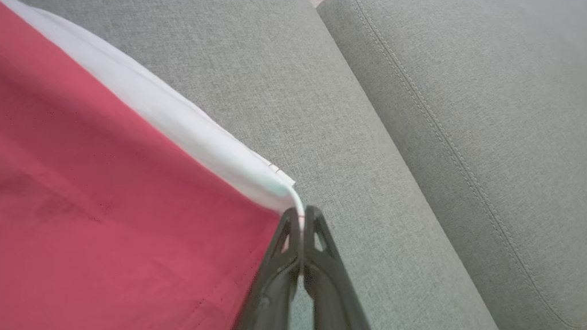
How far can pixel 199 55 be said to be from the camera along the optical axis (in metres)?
0.191

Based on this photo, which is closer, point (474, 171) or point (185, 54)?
point (185, 54)

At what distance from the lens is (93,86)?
0.413 feet

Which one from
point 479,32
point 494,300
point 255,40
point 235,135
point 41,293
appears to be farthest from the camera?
point 479,32

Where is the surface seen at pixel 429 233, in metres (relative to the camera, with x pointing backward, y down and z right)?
(-0.210, 0.052, 0.104)

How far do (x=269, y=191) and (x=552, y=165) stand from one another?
0.381 m

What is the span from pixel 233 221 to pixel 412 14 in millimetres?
377

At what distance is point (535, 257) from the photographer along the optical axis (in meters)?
0.281

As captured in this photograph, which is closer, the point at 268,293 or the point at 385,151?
the point at 268,293

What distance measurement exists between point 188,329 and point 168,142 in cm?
8.1

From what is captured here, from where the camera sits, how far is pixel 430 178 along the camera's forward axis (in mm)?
325

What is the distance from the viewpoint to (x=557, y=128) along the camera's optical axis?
0.354m

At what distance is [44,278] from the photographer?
10.3 cm

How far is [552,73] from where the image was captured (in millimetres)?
411

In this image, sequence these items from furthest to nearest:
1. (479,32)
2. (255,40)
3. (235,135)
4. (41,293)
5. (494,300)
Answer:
(479,32), (494,300), (255,40), (235,135), (41,293)

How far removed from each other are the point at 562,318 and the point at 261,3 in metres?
0.438

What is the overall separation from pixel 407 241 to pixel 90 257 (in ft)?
0.593

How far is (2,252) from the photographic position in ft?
0.333

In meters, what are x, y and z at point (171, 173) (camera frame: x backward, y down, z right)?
(-0.132, 0.004, -0.056)

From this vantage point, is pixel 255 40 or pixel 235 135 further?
pixel 255 40

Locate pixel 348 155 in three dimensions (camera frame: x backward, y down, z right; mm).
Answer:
(-205, -7, 40)

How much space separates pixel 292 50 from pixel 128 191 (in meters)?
0.166

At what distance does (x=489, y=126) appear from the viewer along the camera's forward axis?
325 millimetres
